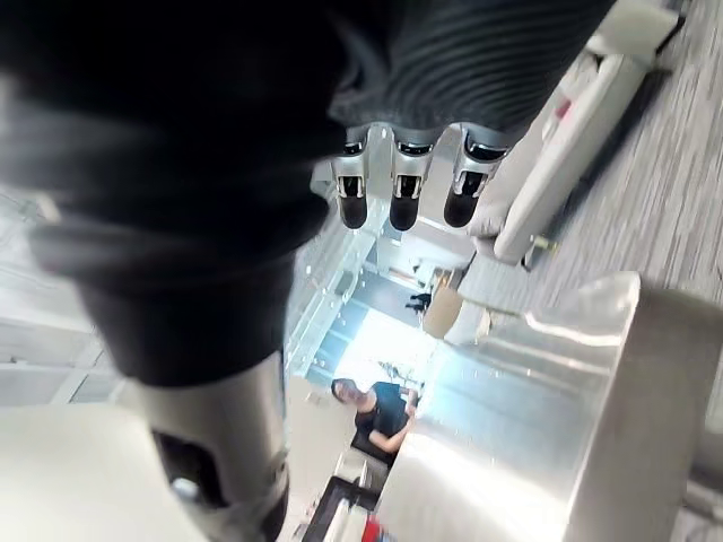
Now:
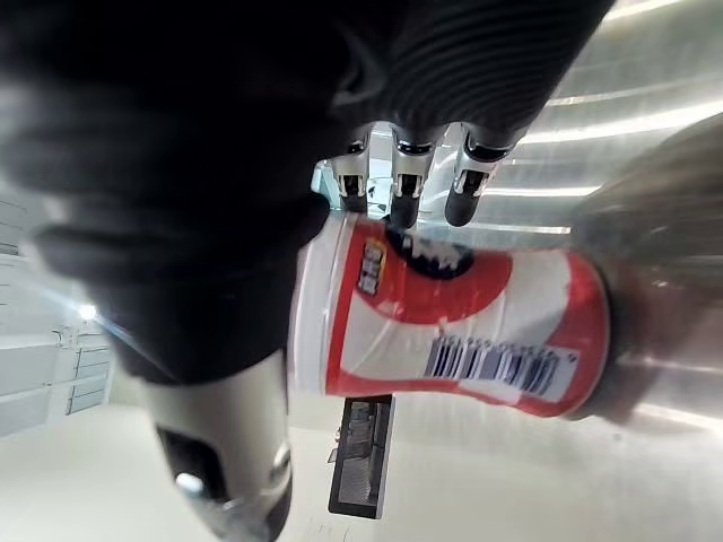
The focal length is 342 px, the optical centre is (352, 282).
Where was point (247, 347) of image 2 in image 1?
on the gripper
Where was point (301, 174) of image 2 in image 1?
on the gripper
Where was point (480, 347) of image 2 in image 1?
out of view
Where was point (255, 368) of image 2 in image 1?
on the gripper
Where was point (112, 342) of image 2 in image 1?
on the gripper
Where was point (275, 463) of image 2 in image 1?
on the gripper
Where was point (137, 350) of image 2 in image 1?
on the gripper
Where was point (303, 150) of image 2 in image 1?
on the gripper
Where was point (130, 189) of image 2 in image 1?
on the gripper
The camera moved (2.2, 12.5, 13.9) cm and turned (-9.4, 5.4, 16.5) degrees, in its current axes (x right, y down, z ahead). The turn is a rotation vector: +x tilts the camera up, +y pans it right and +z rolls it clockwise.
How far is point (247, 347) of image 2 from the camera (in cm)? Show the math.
In image 1: it moves with the camera, so can't triangulate
Estimated depth ~ 6.8 cm
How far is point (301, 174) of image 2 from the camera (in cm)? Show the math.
In image 1: it moves with the camera, so can't triangulate
Estimated depth ~ 6.1 cm
